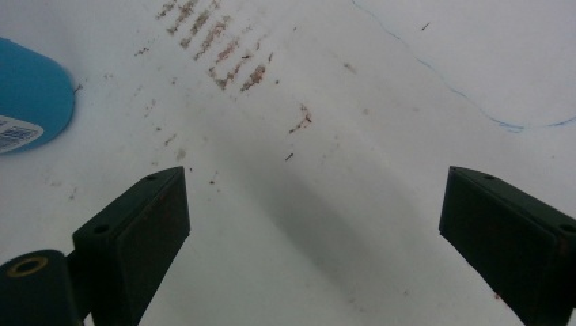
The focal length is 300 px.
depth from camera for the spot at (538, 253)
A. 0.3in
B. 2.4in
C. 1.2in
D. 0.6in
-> B
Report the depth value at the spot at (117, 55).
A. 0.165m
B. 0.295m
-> A
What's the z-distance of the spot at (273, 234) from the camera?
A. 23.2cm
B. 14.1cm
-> B
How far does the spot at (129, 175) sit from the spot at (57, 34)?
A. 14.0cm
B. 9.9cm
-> B
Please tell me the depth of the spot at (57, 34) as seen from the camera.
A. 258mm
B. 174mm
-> B
